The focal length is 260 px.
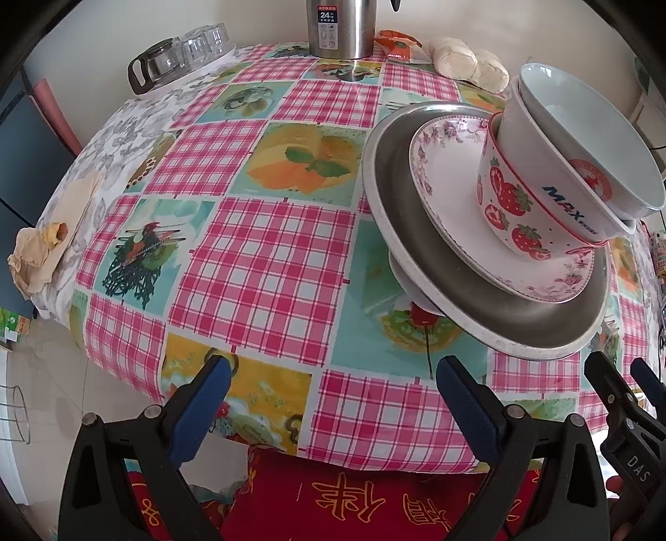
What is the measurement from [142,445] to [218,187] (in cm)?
22.8

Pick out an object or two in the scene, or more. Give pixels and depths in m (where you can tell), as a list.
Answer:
- pink floral plate (450, 199): 0.166 m
- glass pot (162, 61)
- red cushion (354, 495)
- steel thermos (339, 27)
- wide metal plate (465, 300): 0.132 m
- white printed bowl (590, 137)

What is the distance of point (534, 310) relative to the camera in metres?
0.15

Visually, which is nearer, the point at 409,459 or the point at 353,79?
the point at 409,459

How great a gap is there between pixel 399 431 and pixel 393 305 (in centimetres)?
8.6

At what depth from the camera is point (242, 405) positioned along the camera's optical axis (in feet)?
0.49

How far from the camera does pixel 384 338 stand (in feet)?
0.54

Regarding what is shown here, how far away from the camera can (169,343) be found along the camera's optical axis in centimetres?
16.1

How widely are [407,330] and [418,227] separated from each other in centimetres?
6.9

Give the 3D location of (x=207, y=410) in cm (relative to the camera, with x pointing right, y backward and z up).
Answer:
(-4.7, -8.0, -4.7)

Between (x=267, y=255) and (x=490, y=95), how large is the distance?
471 millimetres

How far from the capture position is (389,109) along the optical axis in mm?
258

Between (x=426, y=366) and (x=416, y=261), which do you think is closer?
(x=416, y=261)

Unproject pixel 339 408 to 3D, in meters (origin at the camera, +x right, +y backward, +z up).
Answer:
(0.005, -0.148, -0.077)

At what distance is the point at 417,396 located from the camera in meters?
0.15

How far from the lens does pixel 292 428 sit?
14.5 centimetres

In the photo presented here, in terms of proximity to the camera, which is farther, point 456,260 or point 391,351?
point 391,351

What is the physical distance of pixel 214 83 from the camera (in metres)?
0.31
